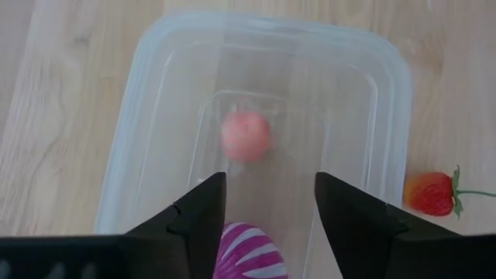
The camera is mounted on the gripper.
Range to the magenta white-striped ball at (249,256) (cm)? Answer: I'd say 11.0 cm.
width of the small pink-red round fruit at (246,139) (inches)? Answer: Best guess: 1.1 in.
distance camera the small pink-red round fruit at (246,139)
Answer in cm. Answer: Roughly 13.9 cm.
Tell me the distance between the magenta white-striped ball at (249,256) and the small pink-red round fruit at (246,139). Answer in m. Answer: About 0.059 m.
